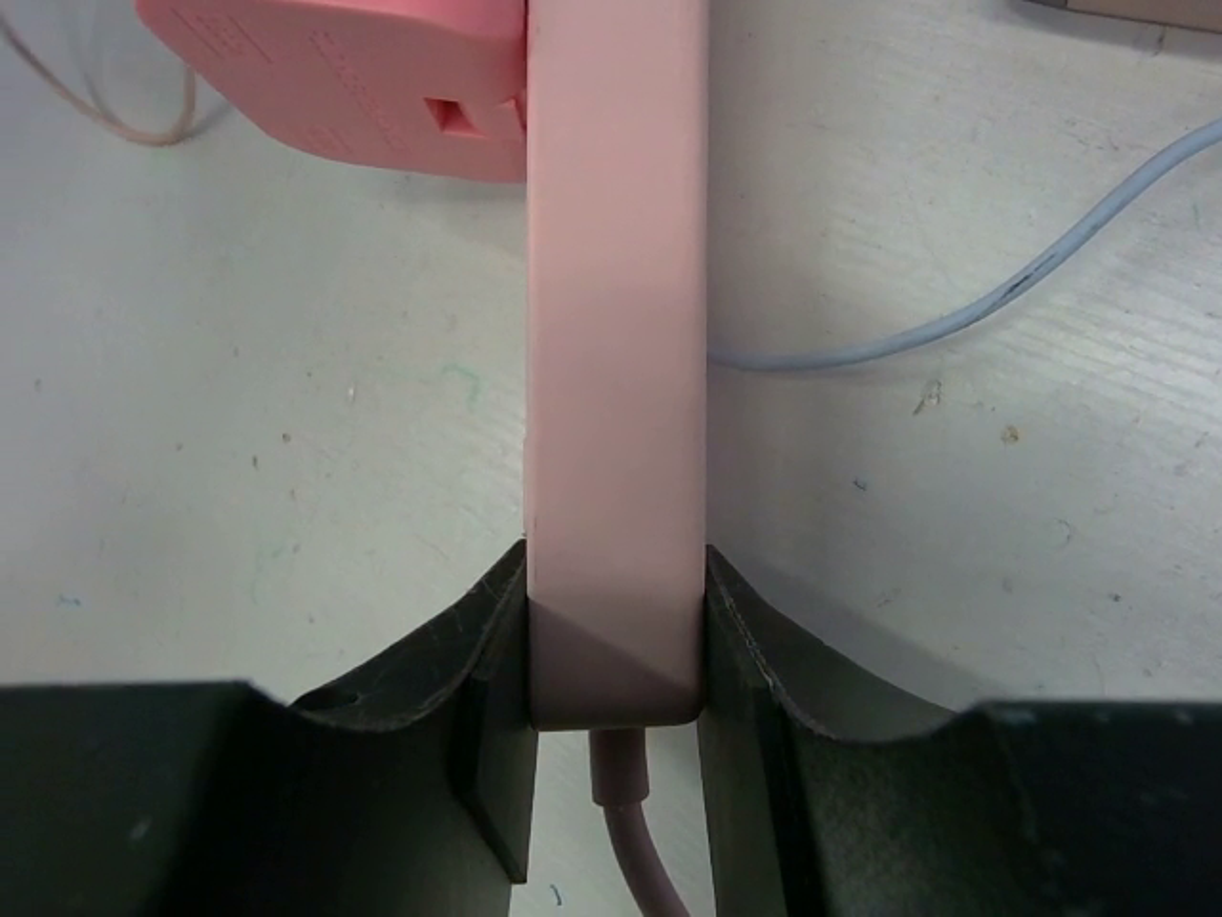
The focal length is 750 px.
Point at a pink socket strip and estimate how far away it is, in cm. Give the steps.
Position in the image: (615, 287)
Endpoints: (528, 364), (705, 365)
Size in pixels = √((705 − 528)² + (365 − 364)²) = 177 px
True size ≈ 2.7 cm
Depth = focal length × true size ÷ size in pixels = 750 × 2.7 ÷ 177 = 11.4 cm
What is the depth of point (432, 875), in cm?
6.8
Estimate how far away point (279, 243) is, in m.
0.211
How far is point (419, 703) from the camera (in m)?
0.072
